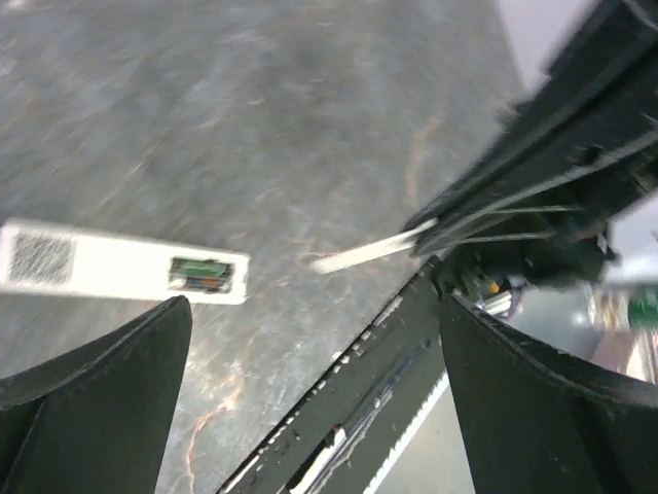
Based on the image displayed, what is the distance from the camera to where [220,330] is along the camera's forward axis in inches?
12.73

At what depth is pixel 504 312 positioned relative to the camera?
58.9 cm

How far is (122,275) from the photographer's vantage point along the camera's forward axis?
0.855ft

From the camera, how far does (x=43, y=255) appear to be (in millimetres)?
234

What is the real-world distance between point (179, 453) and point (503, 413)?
0.873 ft

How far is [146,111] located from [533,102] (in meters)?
0.237

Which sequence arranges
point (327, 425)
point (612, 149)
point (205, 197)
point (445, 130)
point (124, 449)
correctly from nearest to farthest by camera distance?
point (124, 449), point (612, 149), point (205, 197), point (327, 425), point (445, 130)

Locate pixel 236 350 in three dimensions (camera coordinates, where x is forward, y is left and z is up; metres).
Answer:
(0.332, 0.069, -0.078)

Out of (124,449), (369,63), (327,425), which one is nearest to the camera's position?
(124,449)

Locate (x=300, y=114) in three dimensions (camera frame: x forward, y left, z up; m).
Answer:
(0.384, 0.025, 0.114)

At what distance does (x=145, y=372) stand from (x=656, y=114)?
18.2cm

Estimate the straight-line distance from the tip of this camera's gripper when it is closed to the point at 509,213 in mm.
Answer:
114

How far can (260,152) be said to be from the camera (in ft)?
1.163

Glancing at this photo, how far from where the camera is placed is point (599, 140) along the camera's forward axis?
6.59 inches

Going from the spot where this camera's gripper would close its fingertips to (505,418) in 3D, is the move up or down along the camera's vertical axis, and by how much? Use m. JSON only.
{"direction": "down", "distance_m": 0.018}

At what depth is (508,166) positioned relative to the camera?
18.7 centimetres

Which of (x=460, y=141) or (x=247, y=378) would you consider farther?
(x=460, y=141)

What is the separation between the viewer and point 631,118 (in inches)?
6.30

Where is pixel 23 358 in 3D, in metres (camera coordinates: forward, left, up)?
(0.243, 0.172, -0.063)

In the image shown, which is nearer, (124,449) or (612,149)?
(124,449)

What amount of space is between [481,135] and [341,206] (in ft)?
0.900

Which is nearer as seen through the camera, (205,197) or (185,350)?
(185,350)

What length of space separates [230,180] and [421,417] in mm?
312

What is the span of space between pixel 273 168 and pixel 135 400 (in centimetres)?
27.9

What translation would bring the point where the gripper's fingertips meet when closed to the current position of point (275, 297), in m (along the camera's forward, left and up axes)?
(0.208, 0.038, -0.022)

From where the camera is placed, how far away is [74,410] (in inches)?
3.00

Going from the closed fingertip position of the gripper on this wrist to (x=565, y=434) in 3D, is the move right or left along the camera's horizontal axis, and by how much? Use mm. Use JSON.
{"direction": "right", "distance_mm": 44}
